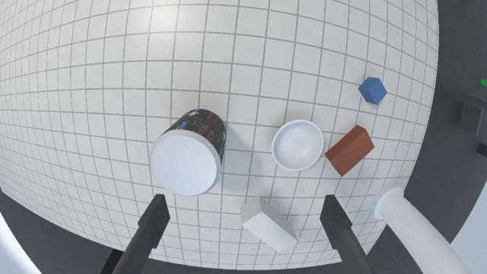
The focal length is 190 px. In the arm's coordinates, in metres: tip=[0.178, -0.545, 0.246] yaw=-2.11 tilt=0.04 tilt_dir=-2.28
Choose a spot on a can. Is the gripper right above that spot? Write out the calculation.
Can: at (189, 154)
Spot straight below the gripper: (239, 127)
Error right in the image ≈ -0.048 m
Error up in the image ≈ 0.006 m, after correcting for the viewing angle (in raw pixels, the point is below the landing spot)
Image right, in the arm's axes = (cos(yaw), sin(yaw)) = (cos(-2.11), sin(-2.11)) = (-0.513, -0.858)
Image up, in the arm's axes = (-sin(yaw), cos(yaw)) = (0.858, -0.513)
Move = error right * image right + error up * image up = -0.048 * (-0.513, -0.858) + 0.006 * (0.858, -0.513) = (0.030, 0.038) m
New position = tip + move = (0.178, -0.545) + (0.030, 0.038) = (0.208, -0.507) m
Length of the move = sqrt(0.030^2 + 0.038^2) = 0.048 m
Lined up (within 0.02 m)? 0.048 >= 0.02, so no
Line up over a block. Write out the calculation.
Block: at (267, 224)
Spot straight below the gripper: (239, 127)
Error right in the image ≈ 0.042 m
Error up in the image ≈ -0.148 m
Image right, in the arm's axes = (cos(yaw), sin(yaw)) = (cos(-2.11), sin(-2.11)) = (-0.513, -0.858)
Image up, in the arm's axes = (-sin(yaw), cos(yaw)) = (0.858, -0.513)
Move = error right * image right + error up * image up = 0.042 * (-0.513, -0.858) + (-0.148) * (0.858, -0.513) = (-0.149, 0.040) m
New position = tip + move = (0.178, -0.545) + (-0.149, 0.040) = (0.029, -0.505) m
Length of the move = sqrt((-0.149)^2 + 0.040^2) = 0.154 m
Lined up before moving (within 0.02 m)? 0.154 >= 0.02, so no
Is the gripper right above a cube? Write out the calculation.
Cube: at (372, 90)
Spot straight below the gripper: (239, 127)
Error right in the image ≈ 0.195 m
Error up in the image ≈ 0.067 m
Image right, in the arm's axes = (cos(yaw), sin(yaw)) = (cos(-2.11), sin(-2.11)) = (-0.513, -0.858)
Image up, in the arm's axes = (-sin(yaw), cos(yaw)) = (0.858, -0.513)
Move = error right * image right + error up * image up = 0.195 * (-0.513, -0.858) + 0.067 * (0.858, -0.513) = (-0.043, -0.202) m
New position = tip + move = (0.178, -0.545) + (-0.043, -0.202) = (0.135, -0.747) m
Length of the move = sqrt((-0.043)^2 + (-0.202)^2) = 0.207 m
Lined up (within 0.02 m)? 0.207 >= 0.02, so no
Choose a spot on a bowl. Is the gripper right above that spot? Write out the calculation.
Bowl: at (297, 144)
Spot straight below the gripper: (239, 127)
Error right in the image ≈ 0.087 m
Error up in the image ≈ -0.027 m
Image right, in the arm's axes = (cos(yaw), sin(yaw)) = (cos(-2.11), sin(-2.11)) = (-0.513, -0.858)
Image up, in the arm's axes = (-sin(yaw), cos(yaw)) = (0.858, -0.513)
Move = error right * image right + error up * image up = 0.087 * (-0.513, -0.858) + (-0.027) * (0.858, -0.513) = (-0.068, -0.061) m
New position = tip + move = (0.178, -0.545) + (-0.068, -0.061) = (0.110, -0.606) m
Length of the move = sqrt((-0.068)^2 + (-0.061)^2) = 0.091 m
Lined up (within 0.02 m)? 0.091 >= 0.02, so no
